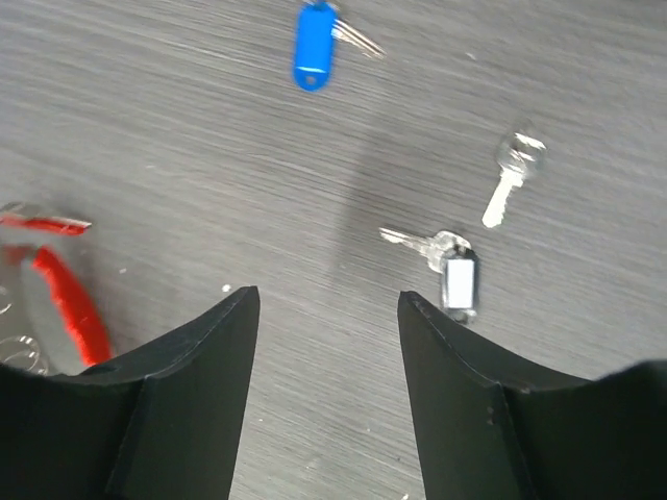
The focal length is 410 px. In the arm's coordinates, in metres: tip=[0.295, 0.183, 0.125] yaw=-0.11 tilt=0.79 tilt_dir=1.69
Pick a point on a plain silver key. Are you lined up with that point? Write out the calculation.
Plain silver key: pixel (511, 180)
Going straight down, the gripper lands at: (367, 261)
Gap right in the picture ~ 0.080 m
Gap up in the picture ~ 0.049 m
Picture right, in the arm's axes = (cos(yaw), sin(yaw)) = (cos(-0.11), sin(-0.11)) = (0.994, -0.110)
Picture up, in the arm's axes = (-sin(yaw), cos(yaw)) = (0.110, 0.994)
Move = gap right * picture right + gap up * picture up = 0.080 * (0.994, -0.110) + 0.049 * (0.110, 0.994) = (0.085, 0.040) m
New position = tip + move = (0.295, 0.183) + (0.085, 0.040) = (0.380, 0.223) m
Distance to move = sqrt(0.085**2 + 0.040**2) = 0.094 m
Lined up (within 0.02 m)? 0.094 >= 0.02, so no
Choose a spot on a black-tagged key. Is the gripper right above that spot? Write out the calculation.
Black-tagged key: pixel (458, 279)
Going straight down, the gripper lands at: (367, 261)
Gap right in the picture ~ 0.054 m
Gap up in the picture ~ -0.008 m
Picture right, in the arm's axes = (cos(yaw), sin(yaw)) = (cos(-0.11), sin(-0.11)) = (0.994, -0.110)
Picture up, in the arm's axes = (-sin(yaw), cos(yaw)) = (0.110, 0.994)
Move = gap right * picture right + gap up * picture up = 0.054 * (0.994, -0.110) + (-0.008) * (0.110, 0.994) = (0.053, -0.014) m
New position = tip + move = (0.295, 0.183) + (0.053, -0.014) = (0.348, 0.169) m
Distance to move = sqrt(0.053**2 + (-0.014)**2) = 0.055 m
Lined up (within 0.02 m)? 0.055 >= 0.02, so no
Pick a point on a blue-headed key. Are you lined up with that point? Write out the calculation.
Blue-headed key: pixel (313, 42)
Going straight down, the gripper lands at: (367, 261)
Gap right in the picture ~ -0.032 m
Gap up in the picture ~ 0.127 m
Picture right, in the arm's axes = (cos(yaw), sin(yaw)) = (cos(-0.11), sin(-0.11)) = (0.994, -0.110)
Picture up, in the arm's axes = (-sin(yaw), cos(yaw)) = (0.110, 0.994)
Move = gap right * picture right + gap up * picture up = -0.032 * (0.994, -0.110) + 0.127 * (0.110, 0.994) = (-0.018, 0.130) m
New position = tip + move = (0.295, 0.183) + (-0.018, 0.130) = (0.277, 0.313) m
Distance to move = sqrt((-0.018)**2 + 0.130**2) = 0.131 m
Lined up (within 0.02 m)? 0.131 >= 0.02, so no
